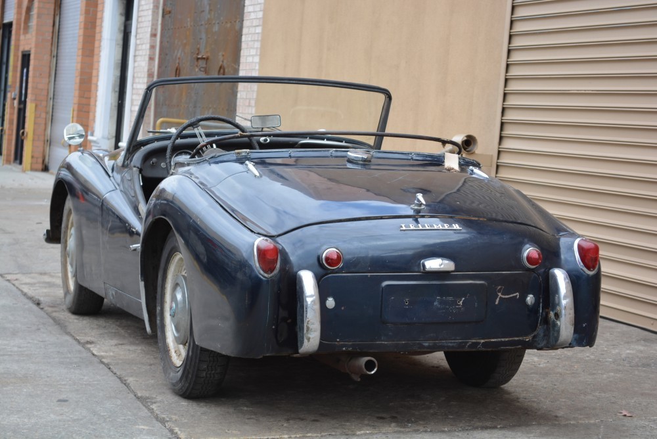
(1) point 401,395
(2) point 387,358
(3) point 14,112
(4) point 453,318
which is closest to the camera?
(4) point 453,318

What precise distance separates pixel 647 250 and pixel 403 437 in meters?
3.66

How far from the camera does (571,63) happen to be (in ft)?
25.1

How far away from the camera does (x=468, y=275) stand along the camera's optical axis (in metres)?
3.83

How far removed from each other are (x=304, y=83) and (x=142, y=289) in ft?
5.46

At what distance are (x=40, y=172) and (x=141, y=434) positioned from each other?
1783 centimetres

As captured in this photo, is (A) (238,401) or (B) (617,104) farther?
(B) (617,104)

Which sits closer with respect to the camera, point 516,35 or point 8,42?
point 516,35

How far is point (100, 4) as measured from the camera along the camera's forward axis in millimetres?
17781

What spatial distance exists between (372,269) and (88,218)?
2.48 m

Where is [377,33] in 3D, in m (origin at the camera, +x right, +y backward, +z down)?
(0.51, -10.06, -1.93)

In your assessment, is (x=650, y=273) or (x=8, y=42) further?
(x=8, y=42)

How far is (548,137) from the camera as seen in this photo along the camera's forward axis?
25.6ft

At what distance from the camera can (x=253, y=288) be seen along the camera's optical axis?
3.63 metres

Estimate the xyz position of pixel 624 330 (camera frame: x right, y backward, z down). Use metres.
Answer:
(2.07, -6.78, 0.77)

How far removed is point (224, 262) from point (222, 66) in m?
9.88

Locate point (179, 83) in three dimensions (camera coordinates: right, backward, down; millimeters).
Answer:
(-841, -5480, -770)

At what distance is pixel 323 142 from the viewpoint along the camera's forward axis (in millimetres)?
5266

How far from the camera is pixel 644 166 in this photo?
691cm

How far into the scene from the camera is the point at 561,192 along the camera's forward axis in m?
7.67

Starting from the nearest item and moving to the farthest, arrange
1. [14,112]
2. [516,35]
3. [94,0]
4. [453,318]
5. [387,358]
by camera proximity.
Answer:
1. [453,318]
2. [387,358]
3. [516,35]
4. [94,0]
5. [14,112]

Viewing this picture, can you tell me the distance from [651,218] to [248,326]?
13.5 feet

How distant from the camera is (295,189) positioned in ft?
13.3
